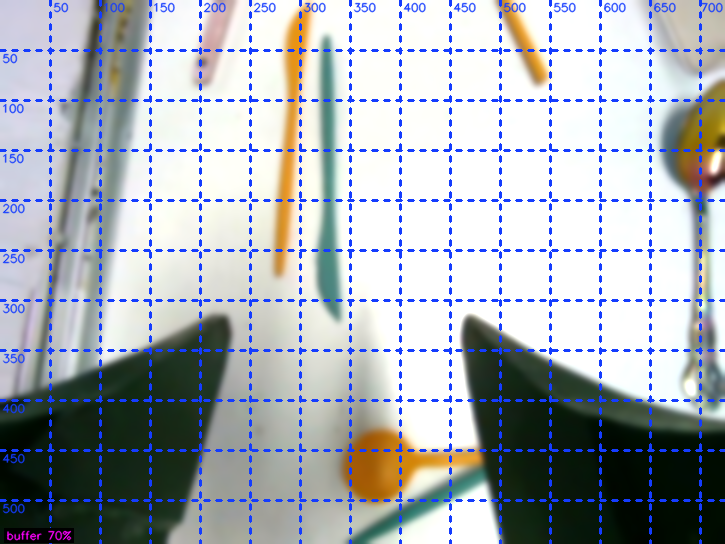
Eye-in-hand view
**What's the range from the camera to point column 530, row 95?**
297 mm

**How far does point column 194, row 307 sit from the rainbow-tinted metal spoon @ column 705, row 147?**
336 mm

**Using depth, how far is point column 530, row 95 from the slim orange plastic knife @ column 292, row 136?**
162 mm

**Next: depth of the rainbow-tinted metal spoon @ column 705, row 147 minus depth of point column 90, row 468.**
199 mm

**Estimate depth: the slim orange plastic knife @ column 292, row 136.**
293 mm

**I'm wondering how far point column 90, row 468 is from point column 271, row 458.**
212 mm

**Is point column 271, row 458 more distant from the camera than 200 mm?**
yes

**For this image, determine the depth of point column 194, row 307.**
281 mm

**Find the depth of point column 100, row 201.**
306 mm

